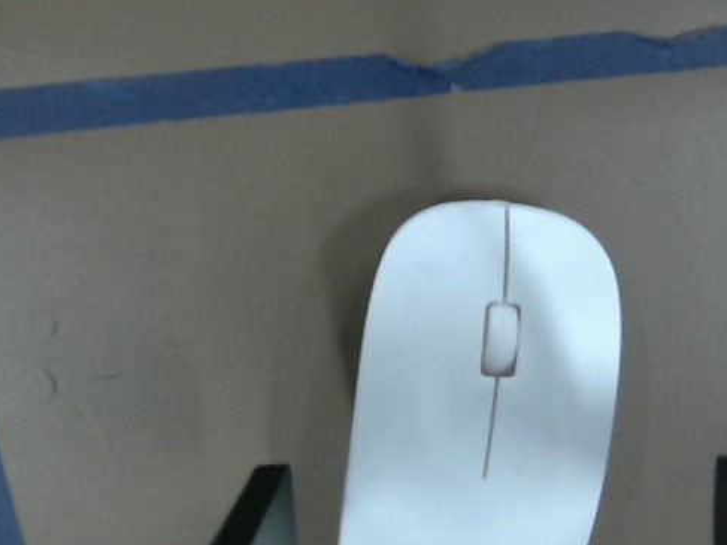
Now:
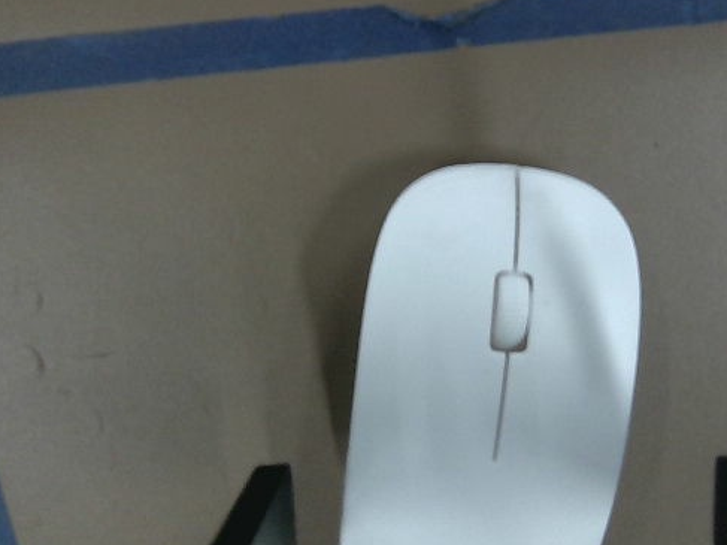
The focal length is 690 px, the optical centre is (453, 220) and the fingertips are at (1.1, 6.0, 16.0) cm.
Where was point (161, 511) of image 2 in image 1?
[167, 521]
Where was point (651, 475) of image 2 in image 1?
[633, 490]
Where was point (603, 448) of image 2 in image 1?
[586, 464]
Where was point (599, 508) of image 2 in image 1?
[584, 517]
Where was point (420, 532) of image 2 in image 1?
[415, 539]
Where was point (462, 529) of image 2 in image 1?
[454, 538]
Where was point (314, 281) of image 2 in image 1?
[316, 306]
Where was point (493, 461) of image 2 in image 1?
[483, 479]
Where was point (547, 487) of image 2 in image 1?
[533, 501]
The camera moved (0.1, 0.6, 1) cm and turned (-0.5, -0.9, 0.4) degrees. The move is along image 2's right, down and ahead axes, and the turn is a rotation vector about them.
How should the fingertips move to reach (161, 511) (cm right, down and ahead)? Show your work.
Same point in image 1: (167, 521)
Lens distortion: small
With the camera's turn undone = (167, 521) rotated by (0.5, 0.9, -0.4) degrees = (183, 514)
Parallax in x = 183 - 161 = 22 px
Pixels from centre = 183 - 453 = -270 px
Depth = (focal length * move right - pixels from centre * move ahead) / parallax = (690 * 0.1 - (-270) * 1) / 22 = (69 - (-270)) / 22 = 339 / 22 = 15.4 cm
Right of the camera = (x - centre x) * depth / focal length = (161 - 453) * 15.4 / 690 = -6.5 cm
Down from the camera = (y - centre y) * depth / focal length = (511 - 220) * 15.4 / 690 = 6.5 cm
Offset = (right, down, depth) - fingertips = (-6.5, 6.5, 15.4) - (1.1, 6.0, 16.0) = (-7.6, 0.5, -0.6) cm
Between the fingers? no
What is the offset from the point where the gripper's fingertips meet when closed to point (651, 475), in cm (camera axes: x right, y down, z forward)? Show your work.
Same point in image 1: (633, 490)
Lens distortion: small
With the camera's turn undone = (633, 490) rotated by (0.5, 0.9, -0.4) degrees = (646, 483)
Parallax in y = 483 - 475 = 8 px, too small to triangulate
Depth by eye ≈ 17.3 cm
Right of the camera = (x - centre x) * depth / focal length = (651 - 453) * 17.3 / 690 = 5.0 cm
Down from the camera = (y - centre y) * depth / focal length = (475 - 220) * 17.3 / 690 = 6.4 cm
Offset = (right, down, depth) - fingertips = (5.0, 6.4, 17.3) - (1.1, 6.0, 16.0) = (3.9, 0.4, 1.3) cm
Between the fingers? maybe
